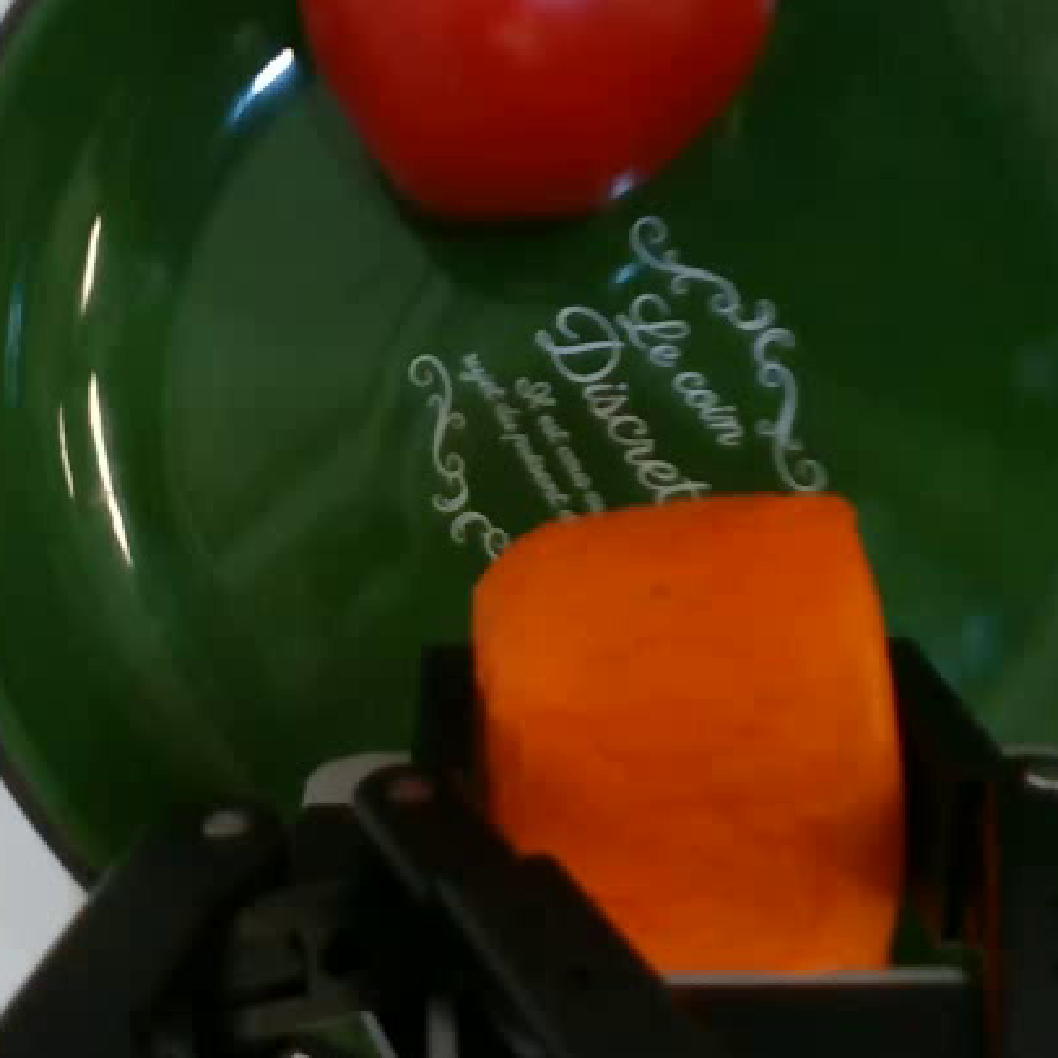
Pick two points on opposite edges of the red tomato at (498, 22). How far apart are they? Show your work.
Real size ≈ 6.7 cm
Opposite edges: (305, 22), (768, 22)
Size in the image = 768 - 305 = 463 px
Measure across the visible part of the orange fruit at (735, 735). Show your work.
Real size ≈ 4.2 cm
Opposite edges: (476, 747), (897, 729)
Size in the image = √((897 - 476)² + (747 - 729)²) = 421 px
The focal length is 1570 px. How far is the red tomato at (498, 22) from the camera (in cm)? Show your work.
Depth = focal length × real size / size in the image = 1570 × 6.7 / 463 = 22.7 cm
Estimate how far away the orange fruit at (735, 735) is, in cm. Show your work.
Depth = focal length × real size / size in the image = 1570 × 4.2 / 421 = 15.7 cm
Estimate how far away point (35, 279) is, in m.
0.263
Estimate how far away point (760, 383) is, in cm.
25.8
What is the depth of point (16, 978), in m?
0.272
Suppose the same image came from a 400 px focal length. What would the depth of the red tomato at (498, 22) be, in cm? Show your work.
Depth = focal length × real size / size in the image = 400 × 6.7 / 463 = 5.8 cm
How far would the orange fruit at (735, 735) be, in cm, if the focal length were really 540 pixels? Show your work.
Depth = focal length × real size / size in the image = 540 × 4.2 / 421 = 5.4 cm
